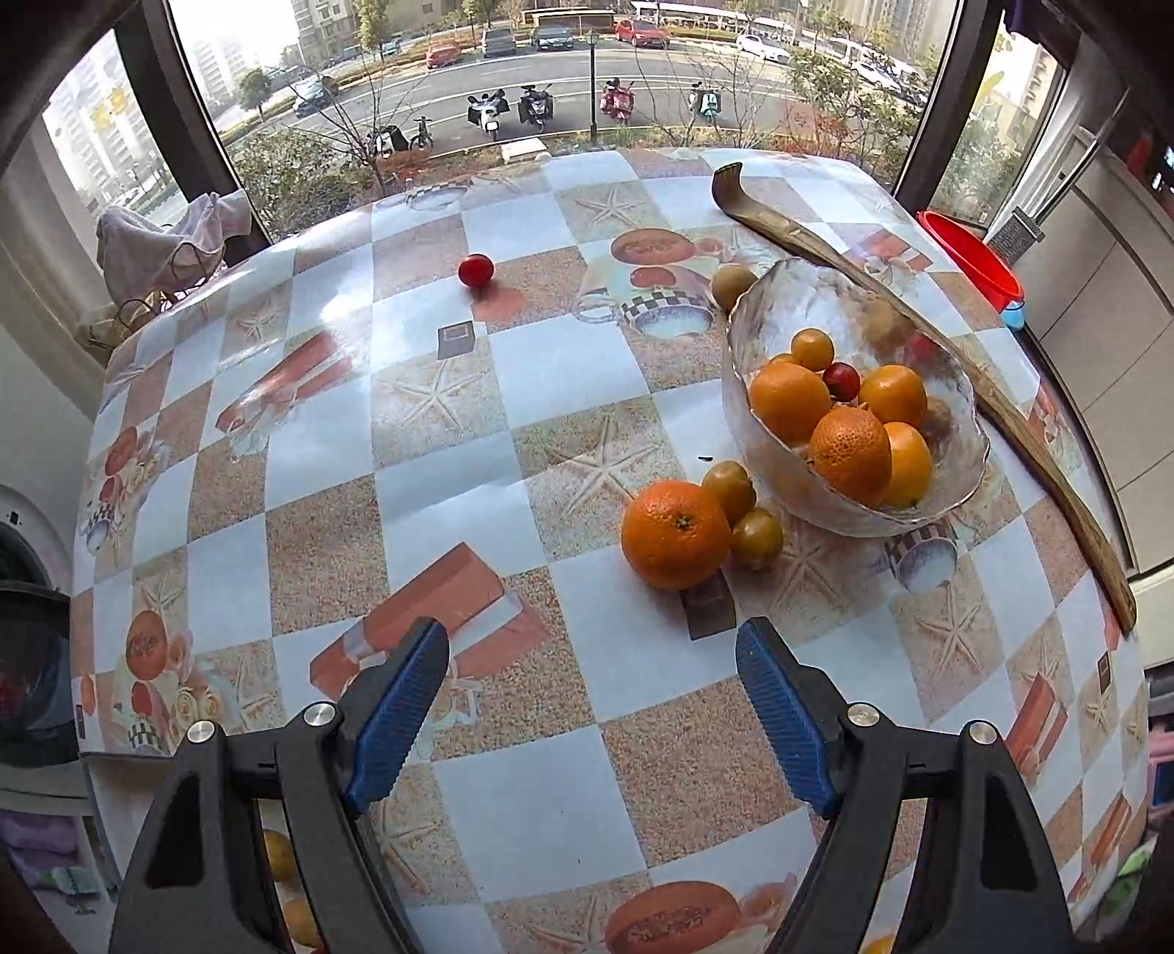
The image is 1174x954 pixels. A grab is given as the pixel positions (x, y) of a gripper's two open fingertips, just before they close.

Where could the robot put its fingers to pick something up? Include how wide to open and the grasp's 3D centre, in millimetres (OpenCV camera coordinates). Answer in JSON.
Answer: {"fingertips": [[429, 277], [533, 276]], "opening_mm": 65, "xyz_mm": [-65, -131, 234]}

